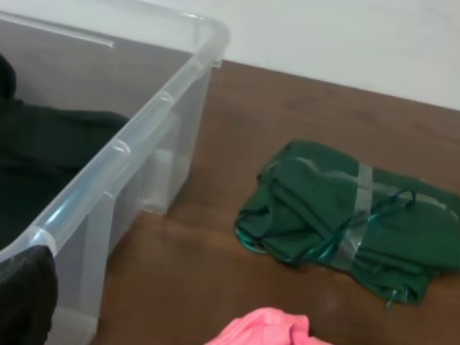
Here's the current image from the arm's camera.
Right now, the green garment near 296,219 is 223 millimetres from the gripper tips.
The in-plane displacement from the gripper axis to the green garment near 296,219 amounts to 18 millimetres right and 122 millimetres down.
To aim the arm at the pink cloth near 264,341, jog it 4 millimetres left and 130 millimetres down.
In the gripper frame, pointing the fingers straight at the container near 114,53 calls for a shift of 131 millimetres left and 26 millimetres down.
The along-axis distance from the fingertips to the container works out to 281 millimetres.
